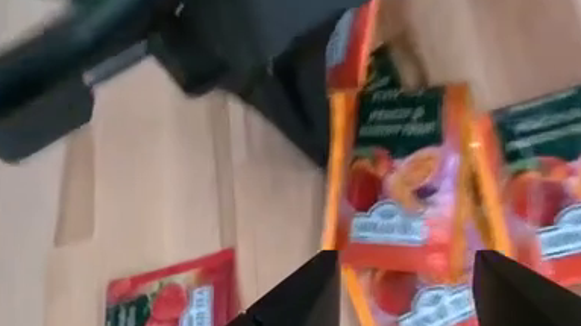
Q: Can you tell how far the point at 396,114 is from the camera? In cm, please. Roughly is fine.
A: 21 centimeters.
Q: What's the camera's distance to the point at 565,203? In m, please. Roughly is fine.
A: 0.17 meters.
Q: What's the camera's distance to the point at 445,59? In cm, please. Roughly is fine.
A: 22 centimeters.
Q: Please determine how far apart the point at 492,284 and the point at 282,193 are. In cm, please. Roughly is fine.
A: 16 centimeters.
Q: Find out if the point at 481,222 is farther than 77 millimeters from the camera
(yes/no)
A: Yes.
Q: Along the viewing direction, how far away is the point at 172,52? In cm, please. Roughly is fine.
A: 17 centimeters.
